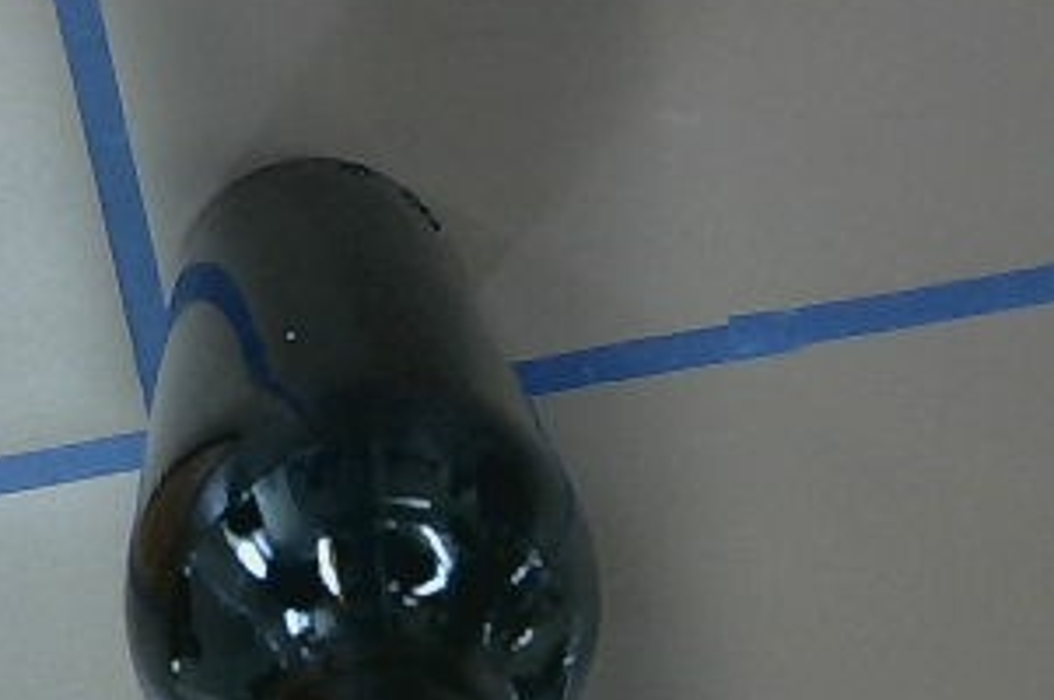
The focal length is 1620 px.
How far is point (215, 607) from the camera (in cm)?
22.6
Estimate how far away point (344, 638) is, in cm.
21.3
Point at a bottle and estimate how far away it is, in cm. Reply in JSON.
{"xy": [362, 586], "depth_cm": 21.6}
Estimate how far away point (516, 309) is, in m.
0.39
